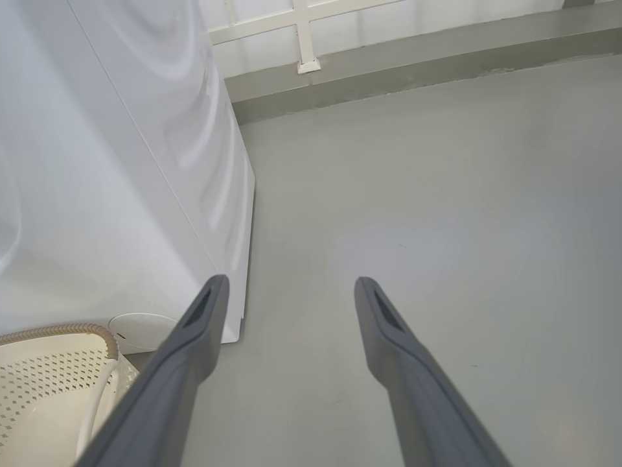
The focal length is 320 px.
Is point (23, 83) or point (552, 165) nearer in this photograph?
point (23, 83)

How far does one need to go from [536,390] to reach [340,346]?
21.3cm

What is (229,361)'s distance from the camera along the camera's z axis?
0.426 meters

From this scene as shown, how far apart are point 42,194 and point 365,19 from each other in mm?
999

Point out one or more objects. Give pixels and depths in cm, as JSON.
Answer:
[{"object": "white washing machine", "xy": [94, 163], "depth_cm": 21.9}]

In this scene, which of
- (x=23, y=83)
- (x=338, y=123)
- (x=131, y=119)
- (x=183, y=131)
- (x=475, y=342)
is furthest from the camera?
(x=338, y=123)

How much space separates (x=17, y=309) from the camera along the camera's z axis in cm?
33.9

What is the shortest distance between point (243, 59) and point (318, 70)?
0.223 meters

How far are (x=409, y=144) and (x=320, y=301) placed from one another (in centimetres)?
42.8

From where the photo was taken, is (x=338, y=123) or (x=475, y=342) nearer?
(x=475, y=342)

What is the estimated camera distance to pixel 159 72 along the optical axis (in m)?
0.298

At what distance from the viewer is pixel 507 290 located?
17.19 inches

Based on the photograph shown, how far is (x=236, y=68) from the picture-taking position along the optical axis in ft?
3.028

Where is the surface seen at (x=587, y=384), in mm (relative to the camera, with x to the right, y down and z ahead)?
(289, 159, 346)

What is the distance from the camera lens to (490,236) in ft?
1.653

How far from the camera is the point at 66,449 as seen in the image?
38.3cm

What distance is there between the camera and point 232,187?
50.5 centimetres

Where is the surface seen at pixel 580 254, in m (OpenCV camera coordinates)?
(0.367, 0.029, 0.455)
